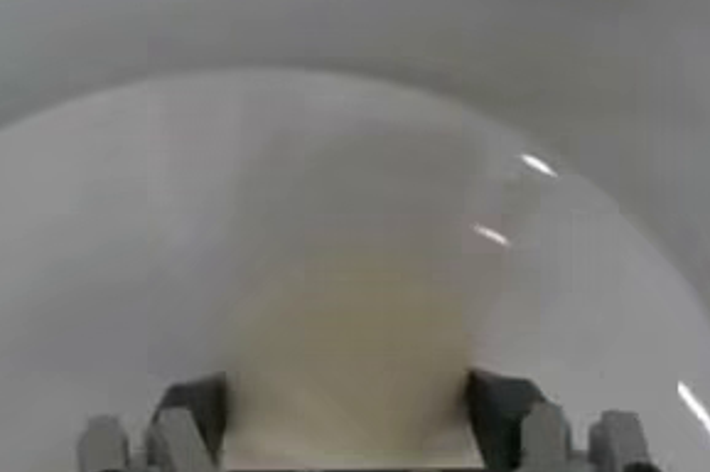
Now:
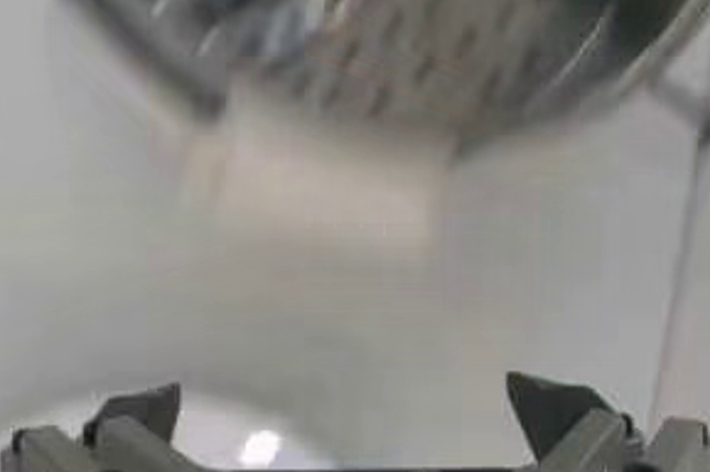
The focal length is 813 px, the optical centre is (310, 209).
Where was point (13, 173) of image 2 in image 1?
out of view
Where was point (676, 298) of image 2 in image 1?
out of view
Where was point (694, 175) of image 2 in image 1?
out of view
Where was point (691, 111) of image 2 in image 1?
out of view
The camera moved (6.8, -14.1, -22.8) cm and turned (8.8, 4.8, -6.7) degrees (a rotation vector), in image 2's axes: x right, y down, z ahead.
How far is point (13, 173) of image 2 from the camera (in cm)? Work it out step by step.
Same point in image 1: out of view, so can't triangulate
Depth ≈ 45.3 cm
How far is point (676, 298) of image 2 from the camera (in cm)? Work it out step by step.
Same point in image 1: out of view, so can't triangulate
Depth ≈ 56.0 cm
